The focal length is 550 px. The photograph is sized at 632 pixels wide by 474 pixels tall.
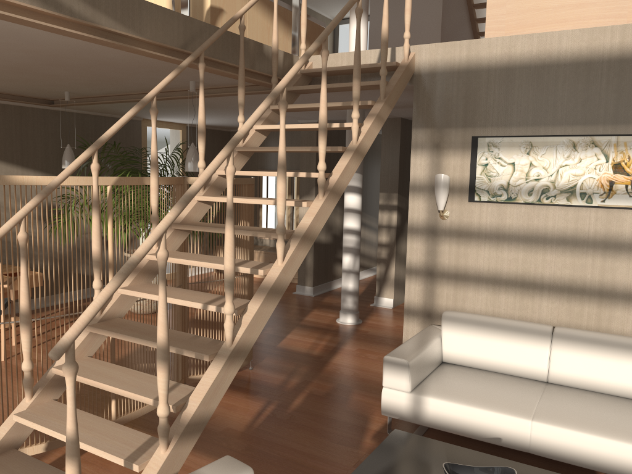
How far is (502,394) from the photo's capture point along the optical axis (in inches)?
129

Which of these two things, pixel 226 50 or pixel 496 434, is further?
pixel 226 50

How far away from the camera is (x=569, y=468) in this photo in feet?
10.6

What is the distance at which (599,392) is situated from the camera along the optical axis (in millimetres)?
3359

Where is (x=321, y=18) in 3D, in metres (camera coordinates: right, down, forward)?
(0.13, -4.68, 11.74)

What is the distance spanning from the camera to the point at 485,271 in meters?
4.14

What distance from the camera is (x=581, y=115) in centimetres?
372

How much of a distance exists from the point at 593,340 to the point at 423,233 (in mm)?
1455

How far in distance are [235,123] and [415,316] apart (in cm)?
476

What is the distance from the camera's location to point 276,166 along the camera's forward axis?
9.01m

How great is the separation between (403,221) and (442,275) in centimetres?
282

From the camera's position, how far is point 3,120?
6.06 metres

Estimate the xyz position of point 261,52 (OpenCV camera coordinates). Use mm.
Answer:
(-431, -1458, 4318)

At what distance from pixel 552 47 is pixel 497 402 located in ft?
7.93

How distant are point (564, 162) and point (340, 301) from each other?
4.03m

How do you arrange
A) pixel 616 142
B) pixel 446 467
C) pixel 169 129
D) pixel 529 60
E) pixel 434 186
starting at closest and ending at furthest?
pixel 446 467, pixel 616 142, pixel 529 60, pixel 434 186, pixel 169 129

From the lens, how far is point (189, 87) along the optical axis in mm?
5227

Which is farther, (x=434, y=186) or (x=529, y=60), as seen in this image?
(x=434, y=186)

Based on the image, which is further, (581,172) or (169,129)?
(169,129)

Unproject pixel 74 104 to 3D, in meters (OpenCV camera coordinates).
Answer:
(-2.74, -1.50, 6.22)

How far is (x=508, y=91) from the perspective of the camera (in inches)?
155

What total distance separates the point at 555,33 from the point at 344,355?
3.18 meters

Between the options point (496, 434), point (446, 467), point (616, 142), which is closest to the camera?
point (446, 467)
